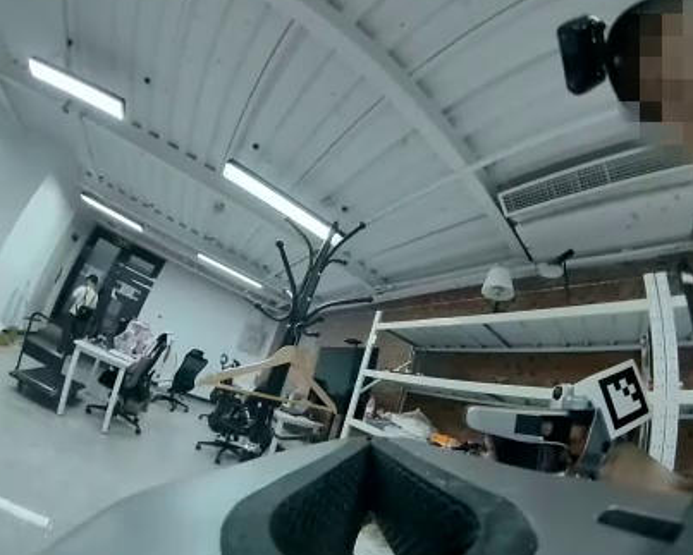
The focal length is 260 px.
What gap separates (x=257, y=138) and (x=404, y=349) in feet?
8.102

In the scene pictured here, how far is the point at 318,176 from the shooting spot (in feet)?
7.659

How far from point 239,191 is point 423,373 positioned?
8.921ft

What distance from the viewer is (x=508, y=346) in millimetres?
1732

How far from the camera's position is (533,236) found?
5.387ft

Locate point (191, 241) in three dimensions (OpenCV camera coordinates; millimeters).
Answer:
(-2649, -673, 4165)

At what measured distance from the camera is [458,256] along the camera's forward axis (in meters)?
2.685

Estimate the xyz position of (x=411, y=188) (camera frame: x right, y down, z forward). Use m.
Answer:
(0.537, -0.757, 2.115)

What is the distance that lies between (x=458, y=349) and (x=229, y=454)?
9.716ft

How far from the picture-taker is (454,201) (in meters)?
2.078

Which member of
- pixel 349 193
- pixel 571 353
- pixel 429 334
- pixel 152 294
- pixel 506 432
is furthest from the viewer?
pixel 152 294

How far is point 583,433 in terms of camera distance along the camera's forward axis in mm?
174

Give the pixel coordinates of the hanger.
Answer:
(260, 378)

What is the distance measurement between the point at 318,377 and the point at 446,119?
2902mm

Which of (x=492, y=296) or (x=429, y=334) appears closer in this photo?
(x=492, y=296)

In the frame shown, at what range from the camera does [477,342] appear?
1880 mm

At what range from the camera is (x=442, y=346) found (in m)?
2.268
